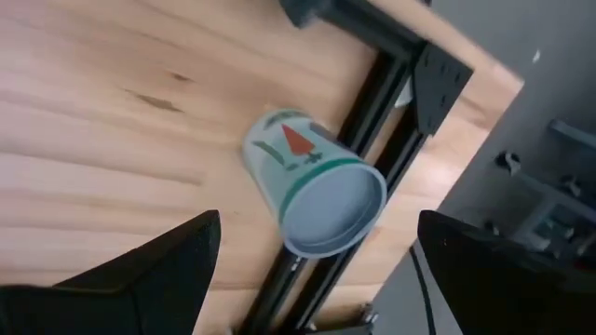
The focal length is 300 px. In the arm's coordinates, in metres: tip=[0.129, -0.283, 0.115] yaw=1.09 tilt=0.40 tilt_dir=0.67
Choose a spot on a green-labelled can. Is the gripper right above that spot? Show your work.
Green-labelled can: at (312, 181)
Spot straight below the gripper: (247, 113)
Error right in the image ~ 0.011 m
Error up in the image ~ -0.009 m
Image right, in the arm's axes = (cos(yaw), sin(yaw)) = (cos(1.09), sin(1.09)) = (0.462, 0.887)
Image up, in the arm's axes = (-sin(yaw), cos(yaw)) = (-0.887, 0.462)
Move = error right * image right + error up * image up = 0.011 * (0.462, 0.887) + (-0.009) * (-0.887, 0.462) = (0.013, 0.006) m
Target = tip + move = (0.129, -0.283) + (0.013, 0.006) = (0.142, -0.277) m
Distance to move = sqrt(0.013**2 + 0.006**2) = 0.014 m
Lined up (within 0.02 m)? 0.014 < 0.02, so yes
